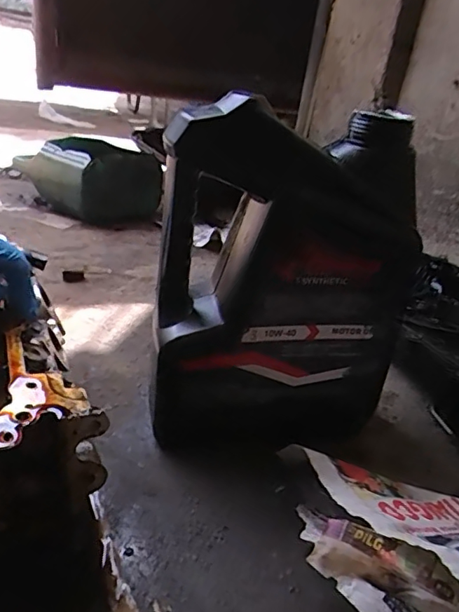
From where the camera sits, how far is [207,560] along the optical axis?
368 millimetres

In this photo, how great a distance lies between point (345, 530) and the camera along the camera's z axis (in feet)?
1.12

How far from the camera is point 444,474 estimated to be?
46.7 cm

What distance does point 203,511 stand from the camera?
40.3 cm

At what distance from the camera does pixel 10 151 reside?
1590mm

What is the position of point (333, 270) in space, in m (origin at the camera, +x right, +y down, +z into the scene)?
(0.079, -0.027, 0.401)

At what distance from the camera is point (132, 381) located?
540mm

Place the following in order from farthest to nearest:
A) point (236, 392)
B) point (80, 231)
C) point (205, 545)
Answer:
point (80, 231), point (236, 392), point (205, 545)

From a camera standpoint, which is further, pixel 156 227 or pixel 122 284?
pixel 156 227

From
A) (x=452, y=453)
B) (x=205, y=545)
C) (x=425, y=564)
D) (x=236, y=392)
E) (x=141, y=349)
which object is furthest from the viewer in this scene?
(x=141, y=349)

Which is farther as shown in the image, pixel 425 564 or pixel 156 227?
pixel 156 227

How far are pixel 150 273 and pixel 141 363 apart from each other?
240 mm

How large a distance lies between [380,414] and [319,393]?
0.12 m

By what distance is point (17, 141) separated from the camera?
5.303 ft

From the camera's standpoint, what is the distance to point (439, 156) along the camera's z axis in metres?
0.88

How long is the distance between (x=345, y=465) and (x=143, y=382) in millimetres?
223

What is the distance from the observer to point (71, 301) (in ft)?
2.22

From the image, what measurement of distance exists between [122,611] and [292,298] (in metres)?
0.24

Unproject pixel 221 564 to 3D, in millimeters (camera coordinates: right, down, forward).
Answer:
(-5, 180, 366)

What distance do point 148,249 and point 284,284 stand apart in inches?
20.41

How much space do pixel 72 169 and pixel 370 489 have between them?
2.497 feet

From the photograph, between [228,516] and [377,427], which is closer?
[228,516]

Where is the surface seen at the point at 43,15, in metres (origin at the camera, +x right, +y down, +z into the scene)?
(-0.430, -0.671, 1.222)
